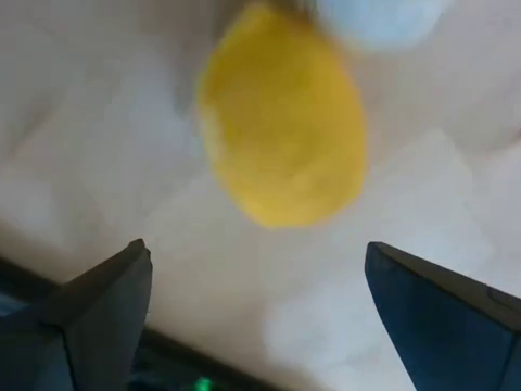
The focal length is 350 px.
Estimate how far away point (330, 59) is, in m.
0.09
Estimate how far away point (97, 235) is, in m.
0.18
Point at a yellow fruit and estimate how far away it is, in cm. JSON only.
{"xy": [281, 117], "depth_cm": 8.7}
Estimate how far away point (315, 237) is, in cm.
17.3
